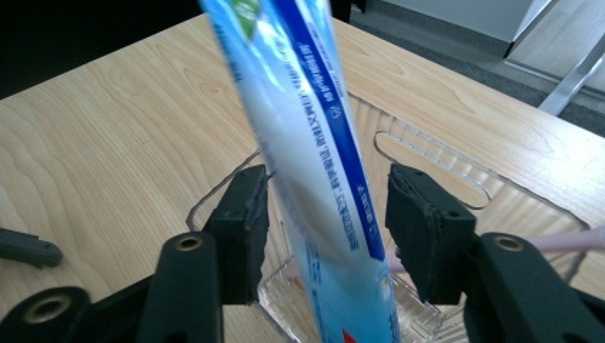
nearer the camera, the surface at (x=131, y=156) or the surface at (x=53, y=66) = The surface at (x=131, y=156).
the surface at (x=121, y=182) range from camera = 265 millimeters.
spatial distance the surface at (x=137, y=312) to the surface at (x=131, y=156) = 256 millimeters.
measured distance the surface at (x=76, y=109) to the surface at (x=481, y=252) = 394 millimeters.
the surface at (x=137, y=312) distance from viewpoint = 62 millimeters.
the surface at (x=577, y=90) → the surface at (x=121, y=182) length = 1521 millimeters.
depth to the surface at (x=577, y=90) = 1159 millimeters.
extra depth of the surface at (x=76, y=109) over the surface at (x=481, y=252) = 264 millimeters.
